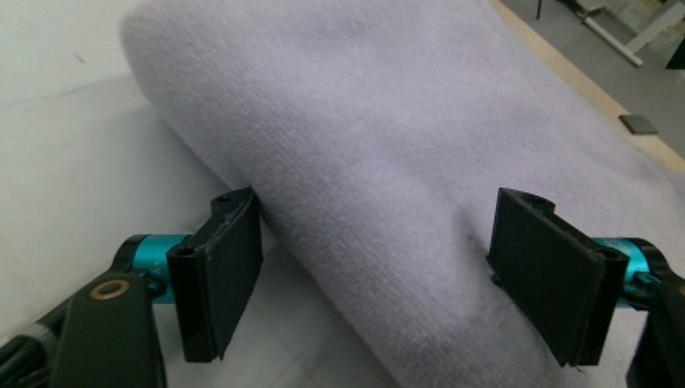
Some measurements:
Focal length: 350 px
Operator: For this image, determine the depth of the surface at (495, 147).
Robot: 11.3 centimeters
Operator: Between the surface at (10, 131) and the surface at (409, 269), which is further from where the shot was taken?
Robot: the surface at (10, 131)
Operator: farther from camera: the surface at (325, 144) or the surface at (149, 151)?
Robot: the surface at (149, 151)
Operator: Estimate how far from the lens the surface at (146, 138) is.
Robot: 11.2 centimeters
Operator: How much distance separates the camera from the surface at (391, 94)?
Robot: 9.9 centimeters
